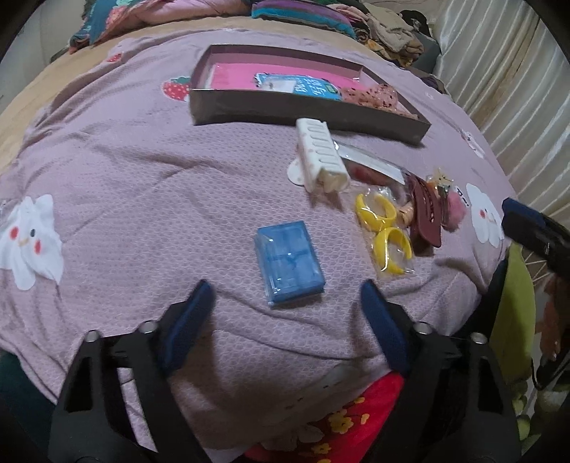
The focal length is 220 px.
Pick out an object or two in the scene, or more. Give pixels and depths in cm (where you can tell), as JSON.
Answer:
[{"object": "curtain", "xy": [517, 71]}, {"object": "dark shallow tray", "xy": [306, 107], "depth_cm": 19.0}, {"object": "blanket", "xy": [143, 185], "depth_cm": 14.0}, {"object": "red floral cloth", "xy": [342, 427]}, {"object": "blue box", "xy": [289, 264], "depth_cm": 11.4}, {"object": "white comb clip", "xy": [321, 153], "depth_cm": 15.0}]

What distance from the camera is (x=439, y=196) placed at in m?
0.189

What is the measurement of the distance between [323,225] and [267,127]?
109mm

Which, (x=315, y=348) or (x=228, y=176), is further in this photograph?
(x=228, y=176)

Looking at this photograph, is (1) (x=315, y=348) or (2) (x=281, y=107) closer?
(1) (x=315, y=348)

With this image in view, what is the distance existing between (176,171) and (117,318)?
0.383 feet

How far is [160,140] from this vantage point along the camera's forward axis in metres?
0.164

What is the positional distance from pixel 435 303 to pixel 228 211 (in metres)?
0.201

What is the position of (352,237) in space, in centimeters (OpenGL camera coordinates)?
(5.0, -0.8, -15.6)

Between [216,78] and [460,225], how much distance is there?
38.0cm

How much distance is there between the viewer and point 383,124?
22.1 cm

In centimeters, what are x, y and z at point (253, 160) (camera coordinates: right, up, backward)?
(-2.5, 5.4, -17.2)

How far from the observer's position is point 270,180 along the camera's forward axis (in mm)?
167

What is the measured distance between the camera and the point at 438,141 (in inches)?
11.45

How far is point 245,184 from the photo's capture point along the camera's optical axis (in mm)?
160

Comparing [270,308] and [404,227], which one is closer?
[270,308]

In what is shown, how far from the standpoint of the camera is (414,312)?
15.0 centimetres

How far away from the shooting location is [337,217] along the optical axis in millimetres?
162
